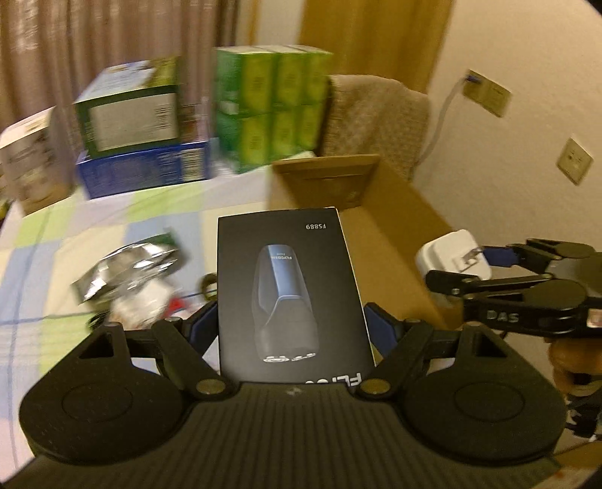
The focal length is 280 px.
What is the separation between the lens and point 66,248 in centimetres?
38.7

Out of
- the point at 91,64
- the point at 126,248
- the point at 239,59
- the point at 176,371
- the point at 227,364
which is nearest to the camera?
the point at 176,371

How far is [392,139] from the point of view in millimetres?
829

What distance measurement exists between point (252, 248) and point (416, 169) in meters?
0.967

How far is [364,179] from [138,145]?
0.434 meters

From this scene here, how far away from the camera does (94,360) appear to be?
0.060m

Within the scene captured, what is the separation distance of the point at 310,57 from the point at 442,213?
68.4 cm

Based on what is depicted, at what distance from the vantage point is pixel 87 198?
46.9 centimetres

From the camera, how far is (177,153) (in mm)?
491

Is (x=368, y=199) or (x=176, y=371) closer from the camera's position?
(x=176, y=371)

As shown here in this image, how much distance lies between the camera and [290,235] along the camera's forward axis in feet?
0.539

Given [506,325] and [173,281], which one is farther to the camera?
[173,281]

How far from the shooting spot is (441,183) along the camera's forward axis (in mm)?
859

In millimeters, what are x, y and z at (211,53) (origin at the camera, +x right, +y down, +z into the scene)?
(-403, -901, 1113)

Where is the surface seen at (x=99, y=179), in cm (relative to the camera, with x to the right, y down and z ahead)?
(-38.7, -11.9, 45.3)

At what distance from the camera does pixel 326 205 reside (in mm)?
521

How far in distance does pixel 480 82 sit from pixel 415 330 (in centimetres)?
87.8

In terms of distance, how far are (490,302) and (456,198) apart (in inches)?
31.70

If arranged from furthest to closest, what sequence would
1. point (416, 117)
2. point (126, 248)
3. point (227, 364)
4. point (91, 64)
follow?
point (91, 64) → point (416, 117) → point (126, 248) → point (227, 364)

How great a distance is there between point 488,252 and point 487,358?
0.706 feet

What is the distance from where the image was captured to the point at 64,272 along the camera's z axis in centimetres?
35.6

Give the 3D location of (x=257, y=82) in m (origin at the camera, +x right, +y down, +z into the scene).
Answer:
(-0.068, -0.294, 0.468)

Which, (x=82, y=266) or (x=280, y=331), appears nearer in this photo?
(x=280, y=331)
